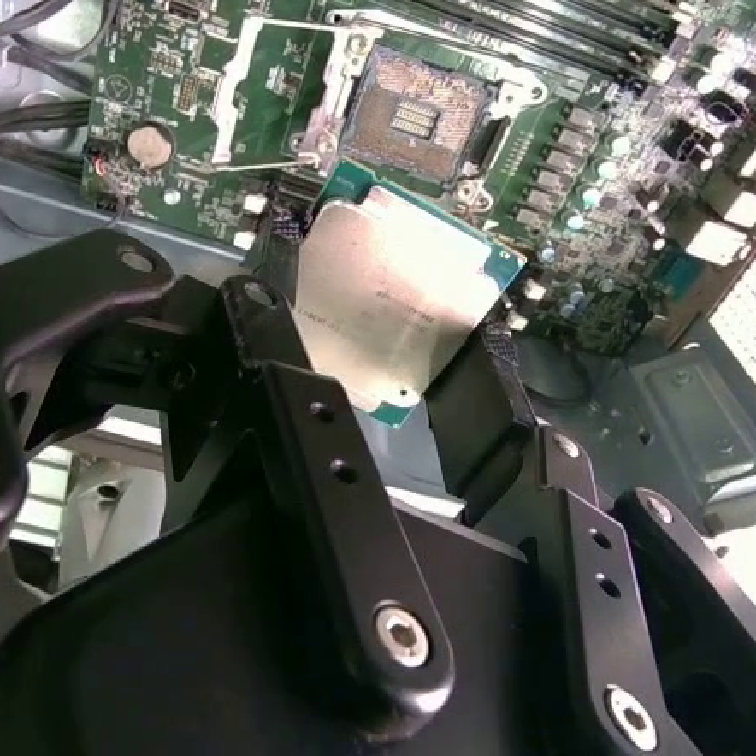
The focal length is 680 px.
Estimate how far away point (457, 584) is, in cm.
8.2
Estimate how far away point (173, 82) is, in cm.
30.4
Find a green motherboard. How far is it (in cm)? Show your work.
Pixel: (525, 81)
Edge pixels: (91, 144), (738, 144)
Apparent size = 738 − 91 = 647 px
Real size ≈ 29.9 cm
Depth = focal length × real size / apparent size = 680 × 29.9 / 647 = 31.4 cm
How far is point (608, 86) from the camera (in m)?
0.30
